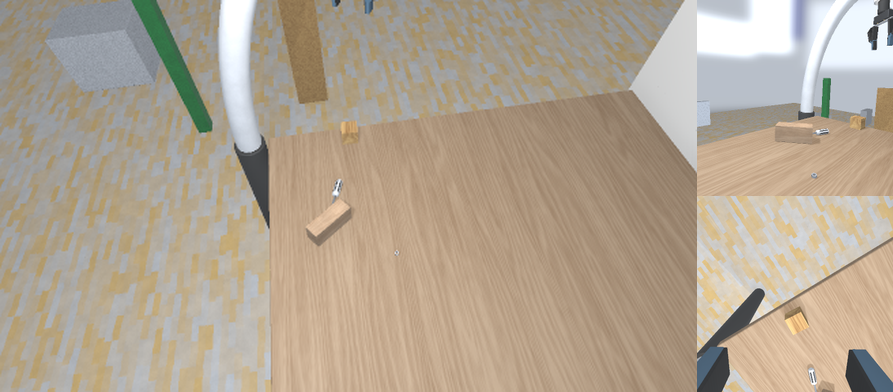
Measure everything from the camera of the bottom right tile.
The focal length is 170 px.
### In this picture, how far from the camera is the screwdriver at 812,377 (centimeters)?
48.3 cm

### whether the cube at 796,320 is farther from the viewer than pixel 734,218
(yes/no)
no

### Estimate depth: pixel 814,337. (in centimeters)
47.2 cm

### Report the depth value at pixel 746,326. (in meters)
0.473 m

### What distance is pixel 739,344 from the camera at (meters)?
0.470 m

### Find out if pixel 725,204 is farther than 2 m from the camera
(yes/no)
no

